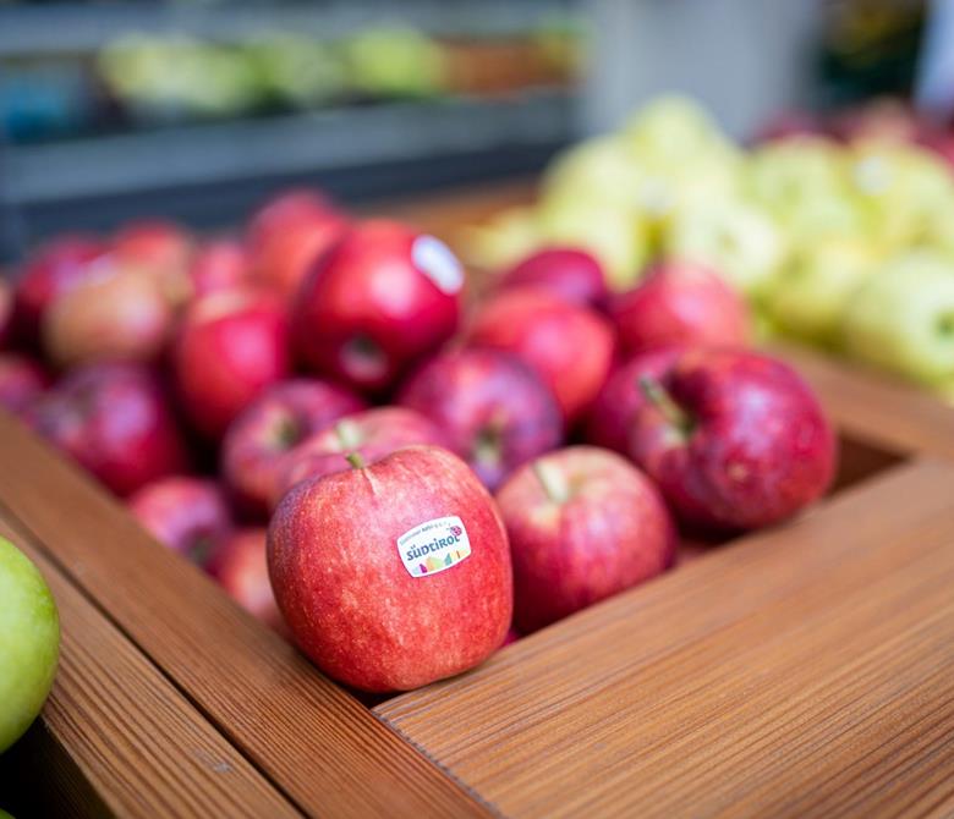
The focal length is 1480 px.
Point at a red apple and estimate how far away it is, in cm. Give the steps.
Pixel: (393, 571)
Endpoints: (268, 537), (510, 600)
Apparent size = √((510 − 268)² + (600 − 537)²) = 250 px
True size ≈ 7.7 cm
Distance = focal length × true size / apparent size = 1480 × 7.7 / 250 = 45.6 cm
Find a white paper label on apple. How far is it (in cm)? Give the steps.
Pixel: (434, 547)
Endpoints: (401, 560), (466, 532)
Apparent size = √((466 − 401)² + (560 − 532)²) = 71 px
True size ≈ 2.2 cm
Distance = focal length × true size / apparent size = 1480 × 2.2 / 71 = 45.9 cm
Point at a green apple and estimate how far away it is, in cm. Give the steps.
Pixel: (820, 287)
Endpoints: (783, 330), (860, 240)
Apparent size = √((860 − 783)² + (330 − 240)²) = 118 px
True size ≈ 6.5 cm
Distance = focal length × true size / apparent size = 1480 × 6.5 / 118 = 81.5 cm
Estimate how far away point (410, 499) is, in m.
0.453
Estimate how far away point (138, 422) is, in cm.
65.0
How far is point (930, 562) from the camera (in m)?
0.525
